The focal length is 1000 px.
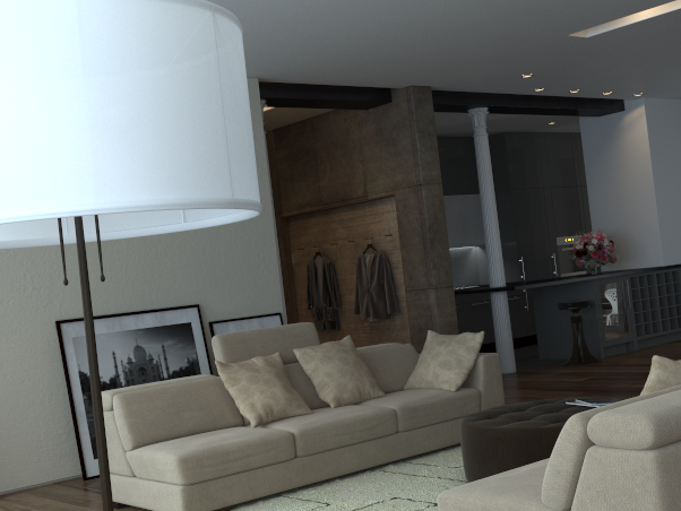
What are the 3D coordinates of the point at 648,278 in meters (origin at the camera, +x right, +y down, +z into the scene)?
(3.73, 0.28, 12.07)

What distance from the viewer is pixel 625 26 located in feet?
26.5

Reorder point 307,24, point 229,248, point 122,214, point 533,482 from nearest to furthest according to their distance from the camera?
point 122,214 < point 533,482 < point 307,24 < point 229,248

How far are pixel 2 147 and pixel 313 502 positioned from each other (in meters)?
4.18

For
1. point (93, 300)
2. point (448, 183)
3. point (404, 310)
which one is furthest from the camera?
point (448, 183)

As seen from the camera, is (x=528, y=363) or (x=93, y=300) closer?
(x=93, y=300)

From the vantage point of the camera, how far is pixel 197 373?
782 cm

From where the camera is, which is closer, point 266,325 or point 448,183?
point 266,325

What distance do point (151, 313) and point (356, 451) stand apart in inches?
93.8

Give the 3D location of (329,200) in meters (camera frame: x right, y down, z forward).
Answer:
(-0.11, -0.59, 10.77)

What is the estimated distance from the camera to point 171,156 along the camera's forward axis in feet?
5.46

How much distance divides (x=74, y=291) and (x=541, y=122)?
7842mm

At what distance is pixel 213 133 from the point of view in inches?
68.6

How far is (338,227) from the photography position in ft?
35.6

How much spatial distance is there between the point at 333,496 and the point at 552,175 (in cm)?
972

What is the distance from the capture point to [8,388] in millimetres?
7012

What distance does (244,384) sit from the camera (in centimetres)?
614

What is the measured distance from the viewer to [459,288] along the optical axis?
519 inches

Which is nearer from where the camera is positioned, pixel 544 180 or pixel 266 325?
pixel 266 325

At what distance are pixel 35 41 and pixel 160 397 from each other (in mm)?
4572

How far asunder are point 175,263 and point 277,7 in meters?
2.38

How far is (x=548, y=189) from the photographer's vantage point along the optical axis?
564 inches

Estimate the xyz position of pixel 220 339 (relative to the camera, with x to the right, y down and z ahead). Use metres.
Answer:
(-0.77, 0.54, 6.40)
